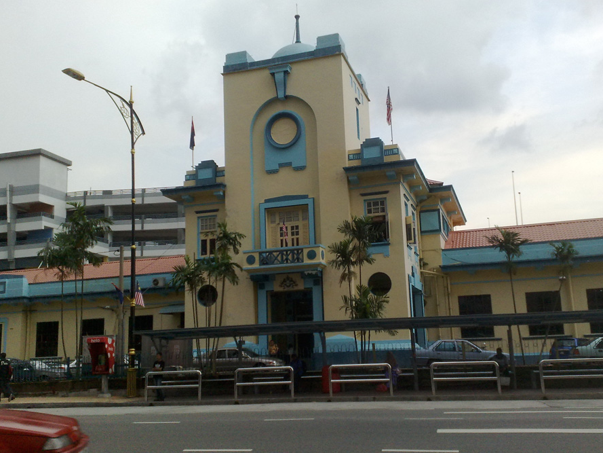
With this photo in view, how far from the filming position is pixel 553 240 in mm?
31053

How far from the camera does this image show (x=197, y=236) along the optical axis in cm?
3130

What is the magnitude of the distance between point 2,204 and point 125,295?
3595 centimetres

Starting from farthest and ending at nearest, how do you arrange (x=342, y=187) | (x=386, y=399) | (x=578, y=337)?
(x=342, y=187), (x=578, y=337), (x=386, y=399)

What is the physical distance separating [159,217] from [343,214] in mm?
44363

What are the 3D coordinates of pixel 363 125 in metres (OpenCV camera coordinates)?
(3.28, -5.30, 33.38)

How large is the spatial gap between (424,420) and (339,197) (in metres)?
16.8

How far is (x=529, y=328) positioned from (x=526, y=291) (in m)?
2.03

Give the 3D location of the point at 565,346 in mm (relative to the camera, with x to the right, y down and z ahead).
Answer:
(9762, 4441, 23410)

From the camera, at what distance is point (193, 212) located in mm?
31646

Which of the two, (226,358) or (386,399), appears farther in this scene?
(226,358)

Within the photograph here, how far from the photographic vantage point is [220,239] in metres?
27.3

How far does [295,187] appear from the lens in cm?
2992

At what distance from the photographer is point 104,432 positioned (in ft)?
42.8

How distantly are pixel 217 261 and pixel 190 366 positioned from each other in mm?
5234

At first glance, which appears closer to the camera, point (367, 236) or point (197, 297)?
point (367, 236)

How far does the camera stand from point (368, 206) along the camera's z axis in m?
29.1

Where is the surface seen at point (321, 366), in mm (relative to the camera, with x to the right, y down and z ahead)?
(774, 5487, 25022)

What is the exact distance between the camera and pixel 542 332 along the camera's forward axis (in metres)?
30.6

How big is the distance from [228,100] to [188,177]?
431 centimetres

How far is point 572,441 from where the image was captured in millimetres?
9818

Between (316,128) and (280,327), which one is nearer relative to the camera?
(280,327)

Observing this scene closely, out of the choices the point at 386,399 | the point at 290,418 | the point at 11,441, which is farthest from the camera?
the point at 386,399
